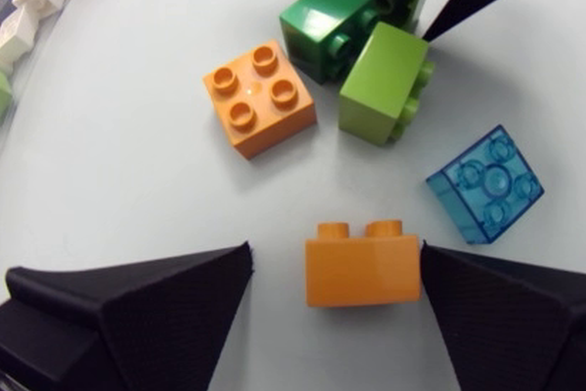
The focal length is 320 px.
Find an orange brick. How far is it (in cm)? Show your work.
Position in the image: (362, 267)
Edge pixels: (305, 265), (419, 261)
Apparent size = sqrt((419 - 305)^2 + (265 - 261)^2) = 114 px
Physical size: about 3.2 cm
Distance = focal length * physical size / apparent size = 320 * 3.2 / 114 = 9.0 cm
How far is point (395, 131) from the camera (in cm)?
11.5
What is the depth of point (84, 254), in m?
0.11
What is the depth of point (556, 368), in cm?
3.7
